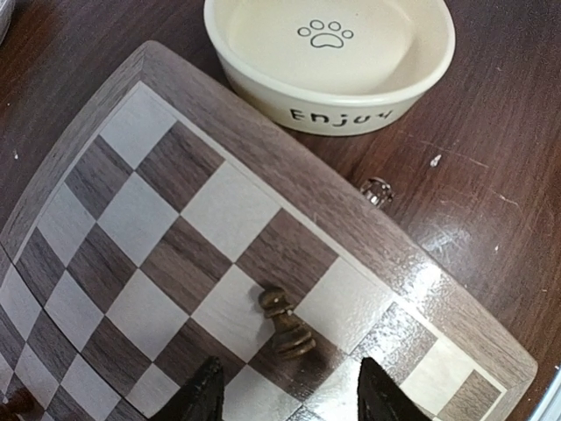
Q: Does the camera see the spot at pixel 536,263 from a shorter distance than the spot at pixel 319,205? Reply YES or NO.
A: NO
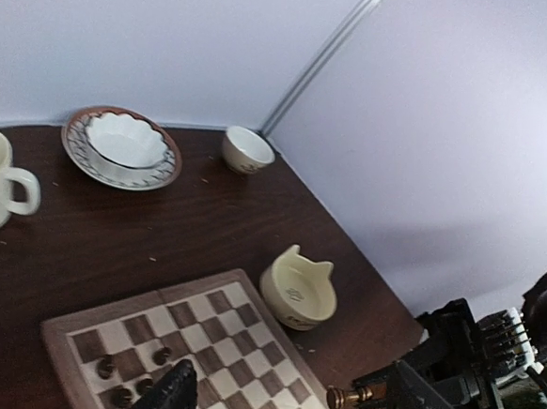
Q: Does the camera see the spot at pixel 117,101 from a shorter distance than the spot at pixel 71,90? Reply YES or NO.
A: NO
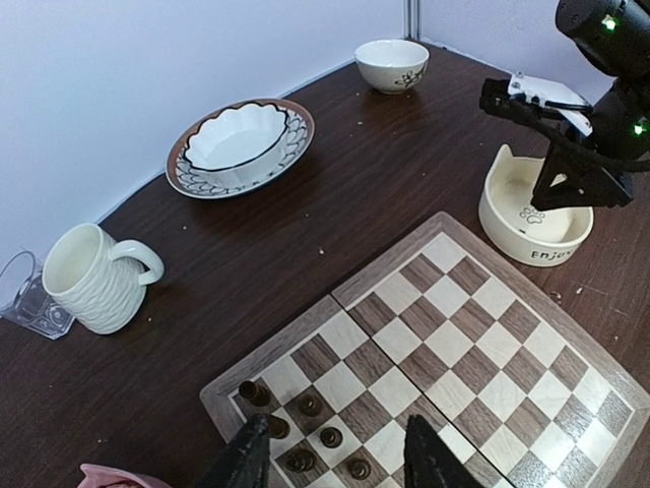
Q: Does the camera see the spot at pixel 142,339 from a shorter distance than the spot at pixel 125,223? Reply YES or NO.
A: YES
